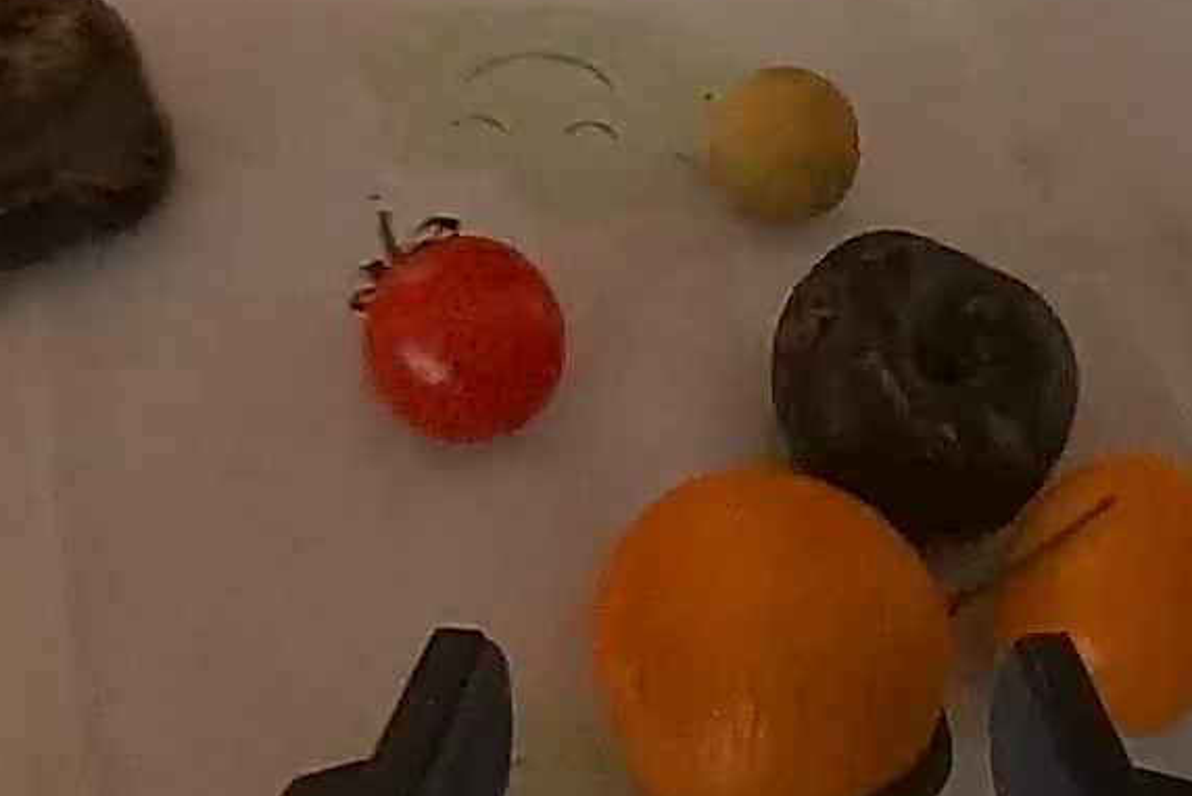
required jaw opening for the pale yellowish round fruit located at (x=788, y=143) (m) = 0.023
the small red tomato located at (x=464, y=322) width (m) = 0.027
farthest of the small red tomato located at (x=464, y=322) and the orange located at (x=777, y=652) = small red tomato
